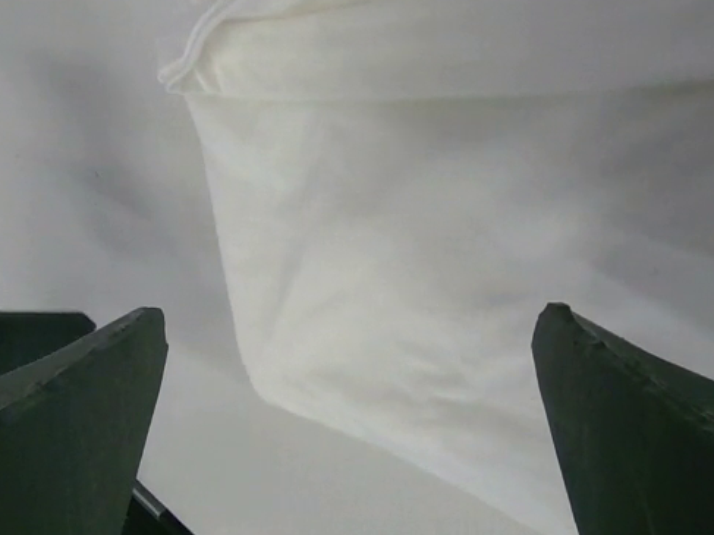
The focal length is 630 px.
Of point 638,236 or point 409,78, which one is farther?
point 409,78

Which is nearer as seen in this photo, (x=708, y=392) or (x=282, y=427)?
(x=708, y=392)

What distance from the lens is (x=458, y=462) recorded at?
9.50 inches

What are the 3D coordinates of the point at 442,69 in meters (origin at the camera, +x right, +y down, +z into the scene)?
(0.024, -0.058, 0.183)

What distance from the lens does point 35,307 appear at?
0.533 metres

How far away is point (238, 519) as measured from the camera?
1.341 ft

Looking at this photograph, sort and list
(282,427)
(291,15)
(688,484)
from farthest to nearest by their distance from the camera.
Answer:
(282,427)
(291,15)
(688,484)

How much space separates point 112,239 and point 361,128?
0.234m

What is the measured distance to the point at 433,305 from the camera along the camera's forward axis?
0.709 feet

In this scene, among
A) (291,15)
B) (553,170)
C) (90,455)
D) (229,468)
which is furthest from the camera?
(229,468)

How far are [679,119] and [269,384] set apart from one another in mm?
210

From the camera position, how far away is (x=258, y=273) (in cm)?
27.2

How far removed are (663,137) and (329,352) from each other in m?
0.156

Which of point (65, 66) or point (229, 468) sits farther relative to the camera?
point (229, 468)

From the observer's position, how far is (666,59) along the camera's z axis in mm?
143

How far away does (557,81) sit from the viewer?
0.530ft

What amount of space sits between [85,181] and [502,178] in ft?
0.960

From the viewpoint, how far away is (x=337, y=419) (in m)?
0.274

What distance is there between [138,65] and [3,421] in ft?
0.832

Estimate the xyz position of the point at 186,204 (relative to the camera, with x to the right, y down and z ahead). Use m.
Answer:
(-0.084, -0.032, 0.311)

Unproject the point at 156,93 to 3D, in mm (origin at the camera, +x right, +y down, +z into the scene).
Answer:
(-96, -83, 296)

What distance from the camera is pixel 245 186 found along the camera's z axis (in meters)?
0.259

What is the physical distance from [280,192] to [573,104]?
121mm
